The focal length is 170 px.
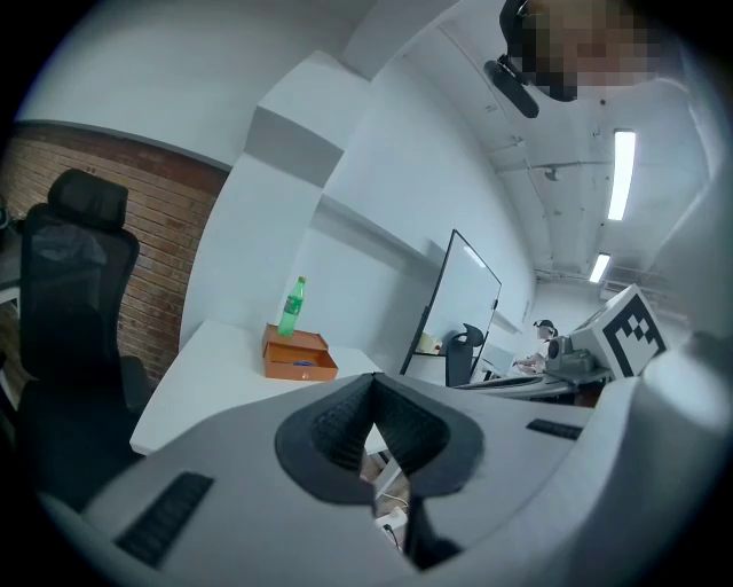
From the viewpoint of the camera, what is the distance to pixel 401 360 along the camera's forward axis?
1.463 m

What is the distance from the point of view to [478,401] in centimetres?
6.1

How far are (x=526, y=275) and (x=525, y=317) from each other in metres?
1.195

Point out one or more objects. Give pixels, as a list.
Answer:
- box (298, 359)

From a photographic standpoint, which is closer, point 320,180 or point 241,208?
point 241,208

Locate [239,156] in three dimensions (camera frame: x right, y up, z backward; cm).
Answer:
(-54.7, 57.3, -52.3)

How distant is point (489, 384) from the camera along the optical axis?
0.143m

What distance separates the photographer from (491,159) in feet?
5.002

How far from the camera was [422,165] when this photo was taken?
103.4cm

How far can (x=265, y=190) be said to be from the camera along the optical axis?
0.613 m

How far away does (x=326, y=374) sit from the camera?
0.549m

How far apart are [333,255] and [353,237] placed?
167 mm

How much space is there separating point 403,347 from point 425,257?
0.789 meters

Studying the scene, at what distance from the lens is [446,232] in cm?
124.5

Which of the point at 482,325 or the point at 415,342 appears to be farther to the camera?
the point at 482,325

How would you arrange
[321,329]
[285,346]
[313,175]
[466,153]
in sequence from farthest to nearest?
[466,153], [321,329], [313,175], [285,346]

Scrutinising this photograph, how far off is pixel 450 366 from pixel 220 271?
1.397 meters

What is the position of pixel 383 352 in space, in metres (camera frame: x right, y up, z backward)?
(0.120, -0.500, -1.339)
